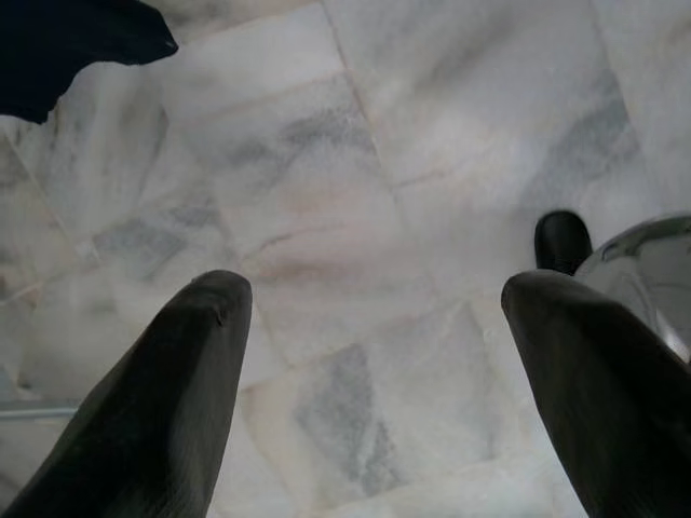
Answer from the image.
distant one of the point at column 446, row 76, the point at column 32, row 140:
the point at column 32, row 140
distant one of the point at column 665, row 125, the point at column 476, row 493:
the point at column 476, row 493
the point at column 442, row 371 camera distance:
65.5 cm
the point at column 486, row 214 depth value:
61.2 cm
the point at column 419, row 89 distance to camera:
61.2 cm
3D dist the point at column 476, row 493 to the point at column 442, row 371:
19.6 cm
